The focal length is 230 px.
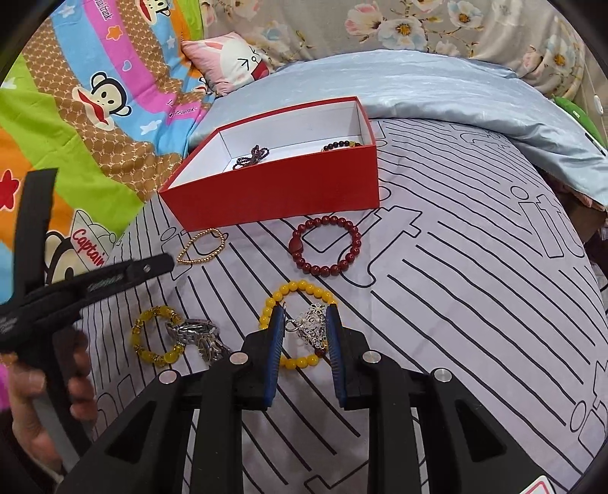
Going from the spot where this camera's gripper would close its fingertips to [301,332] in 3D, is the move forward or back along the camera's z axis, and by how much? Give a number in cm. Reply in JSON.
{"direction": "forward", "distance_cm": 2.9}

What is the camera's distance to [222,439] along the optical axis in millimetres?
43

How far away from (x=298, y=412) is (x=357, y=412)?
36 mm

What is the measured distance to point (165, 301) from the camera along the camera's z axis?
20.6cm

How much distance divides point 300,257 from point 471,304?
13.8cm

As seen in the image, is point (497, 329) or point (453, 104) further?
point (453, 104)

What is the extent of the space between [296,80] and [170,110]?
39.9cm

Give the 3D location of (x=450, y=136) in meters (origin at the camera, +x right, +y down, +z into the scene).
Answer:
(0.218, -0.180, 0.271)

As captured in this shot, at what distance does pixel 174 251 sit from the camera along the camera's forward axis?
0.811 ft

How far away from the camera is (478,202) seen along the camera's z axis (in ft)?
0.605

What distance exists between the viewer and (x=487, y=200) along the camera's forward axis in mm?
183

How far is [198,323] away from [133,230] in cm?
26.2

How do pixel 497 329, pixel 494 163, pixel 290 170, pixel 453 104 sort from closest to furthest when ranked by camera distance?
pixel 497 329 → pixel 290 170 → pixel 494 163 → pixel 453 104

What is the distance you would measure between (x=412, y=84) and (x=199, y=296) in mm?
571

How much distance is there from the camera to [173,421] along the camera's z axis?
0.163 ft

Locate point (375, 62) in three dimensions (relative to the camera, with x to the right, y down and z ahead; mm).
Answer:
(273, -756, 658)

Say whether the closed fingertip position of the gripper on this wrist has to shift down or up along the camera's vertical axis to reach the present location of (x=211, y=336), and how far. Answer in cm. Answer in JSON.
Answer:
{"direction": "down", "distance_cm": 2.3}

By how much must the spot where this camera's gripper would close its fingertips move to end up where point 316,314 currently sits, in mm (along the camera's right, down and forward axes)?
(7, 5, 35)

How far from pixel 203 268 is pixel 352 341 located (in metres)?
0.180

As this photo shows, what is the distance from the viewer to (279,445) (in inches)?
4.34

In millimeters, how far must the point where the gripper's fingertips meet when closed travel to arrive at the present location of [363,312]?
47

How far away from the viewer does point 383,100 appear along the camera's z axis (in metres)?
0.324

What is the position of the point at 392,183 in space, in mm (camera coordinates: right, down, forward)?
(92, -76, 229)

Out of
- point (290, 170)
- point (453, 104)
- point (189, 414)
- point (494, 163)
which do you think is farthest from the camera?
point (453, 104)

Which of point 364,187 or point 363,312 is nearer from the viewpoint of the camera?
point 363,312

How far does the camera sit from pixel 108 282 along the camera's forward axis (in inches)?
4.22
